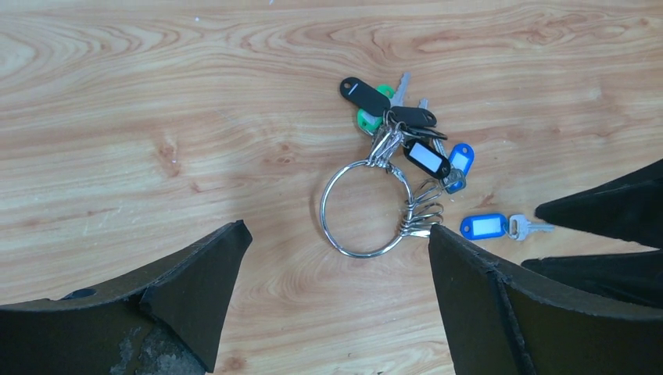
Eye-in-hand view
On which side, left or right, of the fingers is the blue tag at (461, 158)?
[A] right [B] left
A
What distance is the black tag at (367, 98) from the robot's fingertips?
[A] 31 centimeters [B] 54 centimeters [C] 17 centimeters
C
How far must the jaws travel forward to reach the level of the blue-tagged key at (482, 226)?
[A] 6 centimeters [B] 9 centimeters
B
Along the gripper's forward direction, how far do the fingertips have left to the blue tag at (461, 158)?
[A] 40 centimeters [B] 9 centimeters [C] 24 centimeters [D] 14 centimeters
D
With respect to the gripper, is the blue-tagged key at (482, 226) located on the left or on the right?
[A] left [B] right
B
